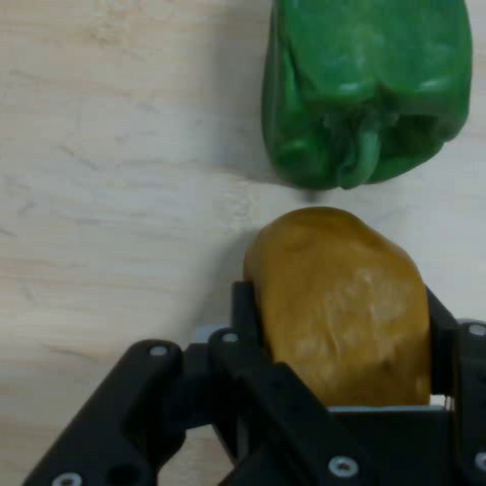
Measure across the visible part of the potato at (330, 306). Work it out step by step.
Real size ≈ 4.3 cm
Endpoints: (260, 309), (427, 304)
Size in pixels = √((427 − 260)² + (309 − 304)²) = 167 px
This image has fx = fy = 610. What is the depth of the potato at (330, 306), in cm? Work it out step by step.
Depth = focal length × real size ÷ size in pixels = 610 × 4.3 ÷ 167 = 15.7 cm
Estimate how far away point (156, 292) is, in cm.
20.0
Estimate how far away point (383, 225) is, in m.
0.207
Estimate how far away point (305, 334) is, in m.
0.153
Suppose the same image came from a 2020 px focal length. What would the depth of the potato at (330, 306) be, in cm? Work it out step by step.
Depth = focal length × real size ÷ size in pixels = 2020 × 4.3 ÷ 167 = 52.0 cm
